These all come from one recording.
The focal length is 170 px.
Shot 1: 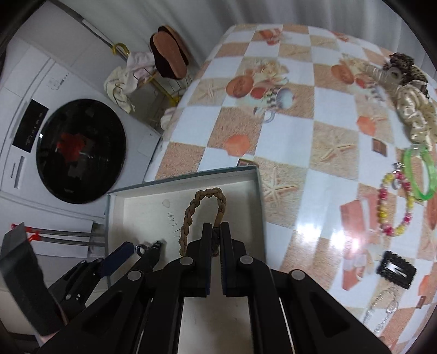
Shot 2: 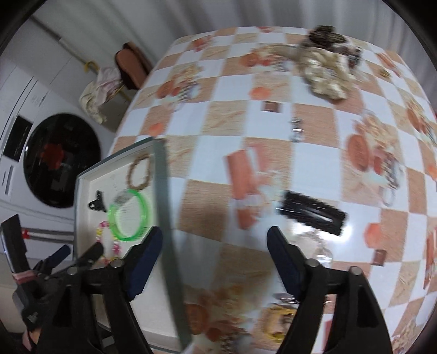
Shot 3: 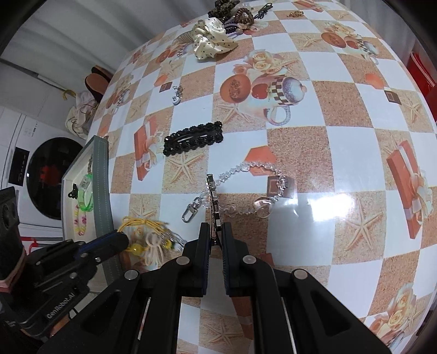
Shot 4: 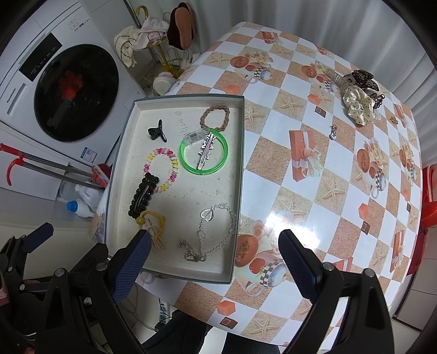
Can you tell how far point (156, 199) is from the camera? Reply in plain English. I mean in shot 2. Close to 19.1 cm.
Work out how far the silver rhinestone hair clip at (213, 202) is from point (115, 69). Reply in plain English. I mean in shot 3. They're about 94.1 cm apart.
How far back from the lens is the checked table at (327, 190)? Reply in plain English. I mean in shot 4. The camera is 24.0 cm from the checked table at (327, 190).
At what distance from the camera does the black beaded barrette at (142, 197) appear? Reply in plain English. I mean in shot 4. It's roughly 25.2 cm from the lens.
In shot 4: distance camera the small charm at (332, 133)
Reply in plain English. It's 25.3 cm away.
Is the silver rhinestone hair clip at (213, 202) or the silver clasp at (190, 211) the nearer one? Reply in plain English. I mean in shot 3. I'd say the silver rhinestone hair clip.
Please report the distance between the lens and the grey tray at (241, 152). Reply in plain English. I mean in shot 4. I'd estimate 24.3 cm.
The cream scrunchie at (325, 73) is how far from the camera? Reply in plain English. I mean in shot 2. Maybe 15.6 cm.
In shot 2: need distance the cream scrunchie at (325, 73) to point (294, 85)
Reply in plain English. Somewhere around 5.8 cm.
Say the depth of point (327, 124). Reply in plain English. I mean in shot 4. 26.2 cm from the camera.
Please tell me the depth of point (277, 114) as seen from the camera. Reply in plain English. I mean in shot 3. Close to 15.9 cm.
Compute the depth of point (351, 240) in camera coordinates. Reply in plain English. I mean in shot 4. Its depth is about 21.5 cm.
